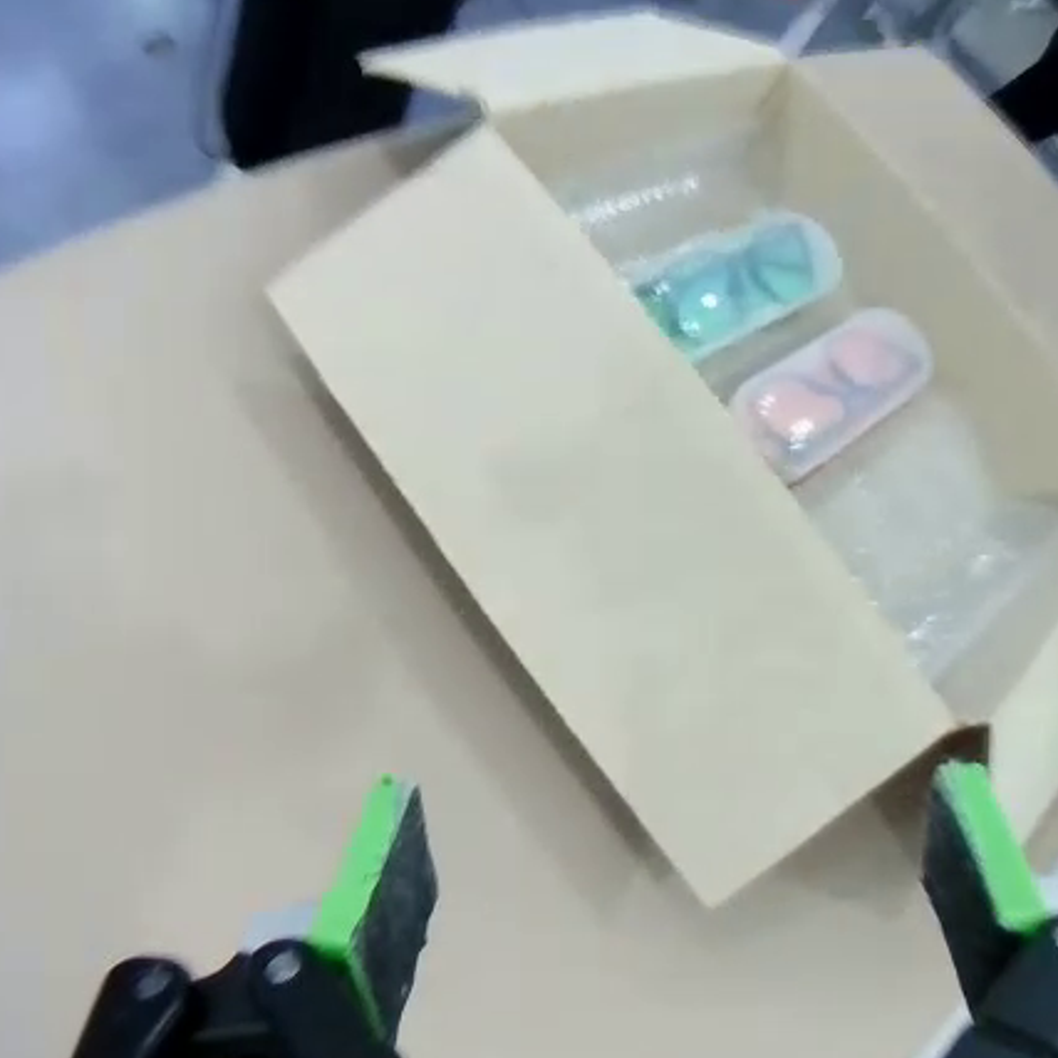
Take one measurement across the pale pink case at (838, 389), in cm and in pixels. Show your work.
Real span ≈ 6.6 cm
Endpoints: (805, 343), (869, 431)
Span in pixels = √((869 − 805)² + (431 − 343)²) = 109 px
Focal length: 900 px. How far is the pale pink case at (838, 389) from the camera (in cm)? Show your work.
Distance = focal length × real span ÷ span in pixels = 900 × 6.6 ÷ 109 = 54.5 cm
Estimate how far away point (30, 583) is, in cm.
31.3
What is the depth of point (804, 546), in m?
0.362
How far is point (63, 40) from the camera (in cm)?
142.4
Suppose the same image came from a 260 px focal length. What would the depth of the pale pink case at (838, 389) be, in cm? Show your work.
Distance = focal length × real span ÷ span in pixels = 260 × 6.6 ÷ 109 = 15.7 cm
